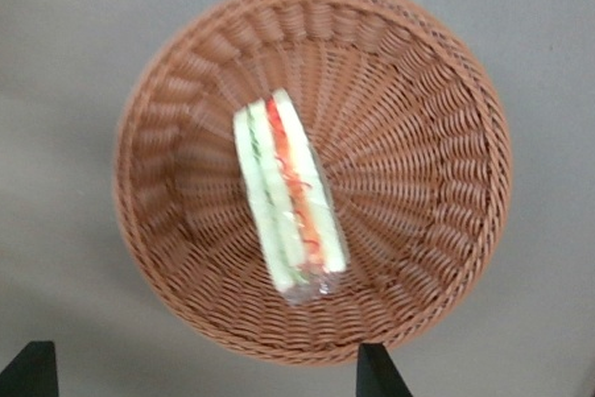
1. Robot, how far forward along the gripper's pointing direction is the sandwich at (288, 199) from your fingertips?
0.18 meters
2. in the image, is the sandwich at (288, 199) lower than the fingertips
no
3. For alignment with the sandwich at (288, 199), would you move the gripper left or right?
right
